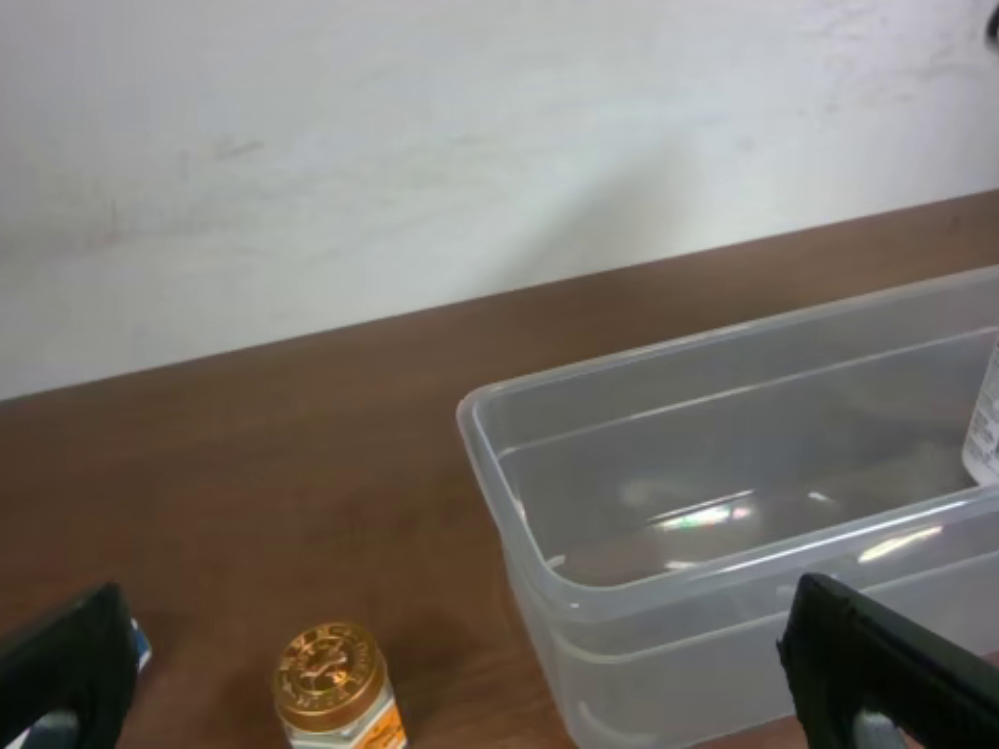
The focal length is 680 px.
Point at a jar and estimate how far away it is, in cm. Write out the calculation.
Pixel: (336, 708)
Endpoints: (277, 709), (387, 678)
Size in pixels = √((387 - 277)² + (709 - 678)²) = 114 px
Actual size ≈ 3.9 cm
Depth = focal length × actual size / size in pixels = 680 × 3.9 / 114 = 23.3 cm
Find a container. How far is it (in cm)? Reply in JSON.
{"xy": [721, 460], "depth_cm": 34.2}
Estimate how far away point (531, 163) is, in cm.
59.9
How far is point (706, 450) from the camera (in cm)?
33.6
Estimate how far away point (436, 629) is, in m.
0.311
